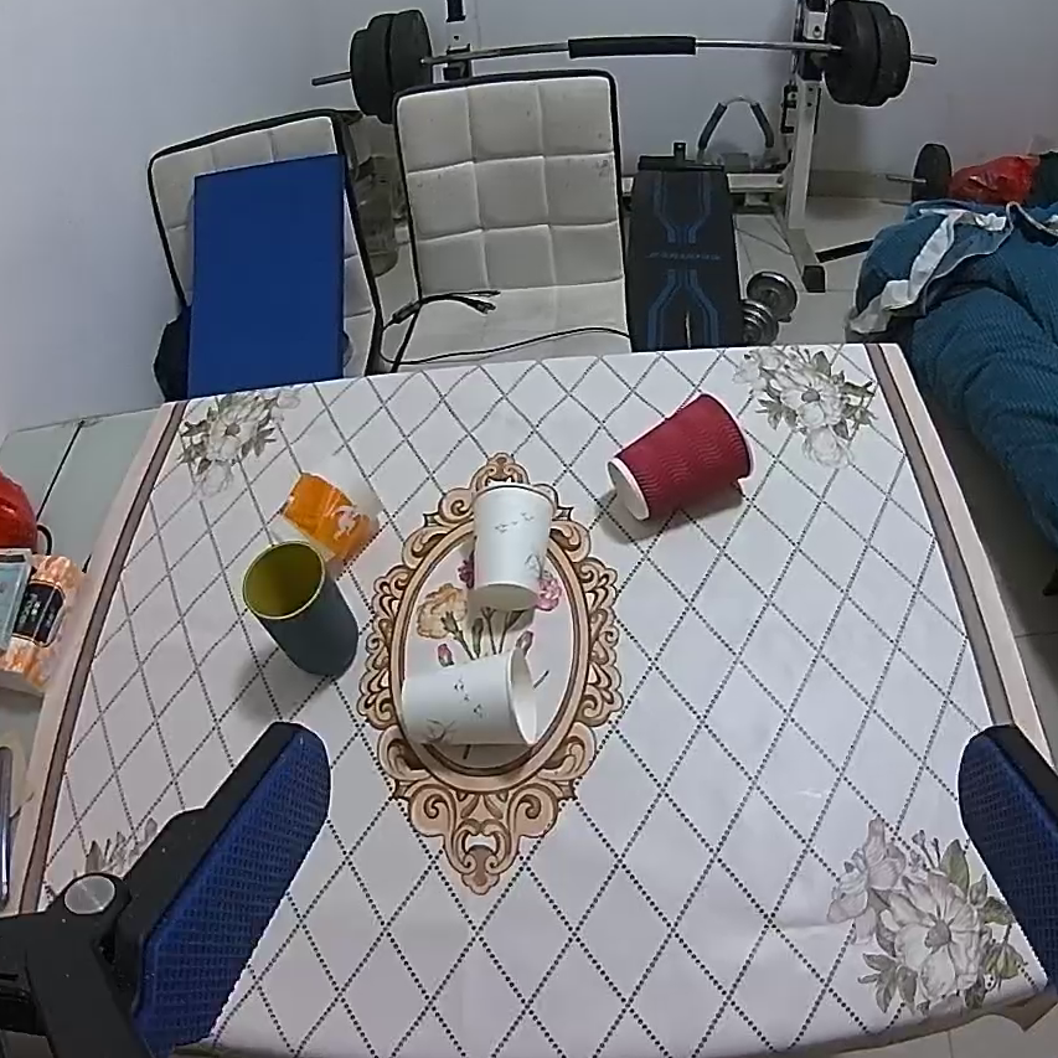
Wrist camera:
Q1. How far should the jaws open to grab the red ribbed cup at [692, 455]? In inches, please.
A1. About 3.0 inches.

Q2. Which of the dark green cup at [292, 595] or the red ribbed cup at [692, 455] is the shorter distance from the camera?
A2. Pretty sure it's the dark green cup.

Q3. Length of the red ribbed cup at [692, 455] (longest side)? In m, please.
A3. My estimate is 0.123 meters.

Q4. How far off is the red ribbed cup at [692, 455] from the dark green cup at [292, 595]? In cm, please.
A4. Estimated: 35.8 centimeters.

